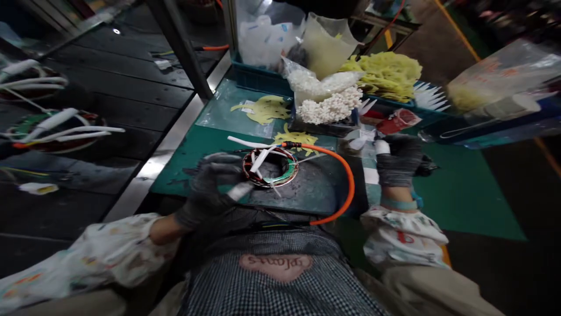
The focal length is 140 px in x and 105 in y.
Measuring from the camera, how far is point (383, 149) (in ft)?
0.909

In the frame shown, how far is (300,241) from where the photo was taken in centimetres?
34.2

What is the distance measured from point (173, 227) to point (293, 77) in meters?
0.413

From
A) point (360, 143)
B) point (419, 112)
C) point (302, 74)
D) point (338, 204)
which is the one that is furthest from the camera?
point (419, 112)

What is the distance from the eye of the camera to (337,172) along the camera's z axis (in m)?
0.383

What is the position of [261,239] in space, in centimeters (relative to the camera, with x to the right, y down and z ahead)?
(-4.3, 26.3, 33.8)

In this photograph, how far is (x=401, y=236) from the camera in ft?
0.855

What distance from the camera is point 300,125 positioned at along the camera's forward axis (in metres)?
0.392

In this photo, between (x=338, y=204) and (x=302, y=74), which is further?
(x=338, y=204)

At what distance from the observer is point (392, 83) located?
36.6 centimetres

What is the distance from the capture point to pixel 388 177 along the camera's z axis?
0.855 feet

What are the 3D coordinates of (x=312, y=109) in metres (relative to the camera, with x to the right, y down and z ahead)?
(0.073, -0.142, 0.296)

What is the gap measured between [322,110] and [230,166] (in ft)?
0.805

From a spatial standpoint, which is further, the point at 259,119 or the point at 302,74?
the point at 259,119

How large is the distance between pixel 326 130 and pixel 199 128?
35.0cm

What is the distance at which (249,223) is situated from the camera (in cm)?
42.1

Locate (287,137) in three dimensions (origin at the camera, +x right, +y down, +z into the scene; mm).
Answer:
(27, -81, 395)

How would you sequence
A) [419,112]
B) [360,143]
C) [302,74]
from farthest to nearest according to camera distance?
[419,112] → [360,143] → [302,74]

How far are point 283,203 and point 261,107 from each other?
368 mm

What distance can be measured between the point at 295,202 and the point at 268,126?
28.5 cm

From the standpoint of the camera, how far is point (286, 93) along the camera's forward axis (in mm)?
447

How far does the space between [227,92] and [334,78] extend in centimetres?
31.5
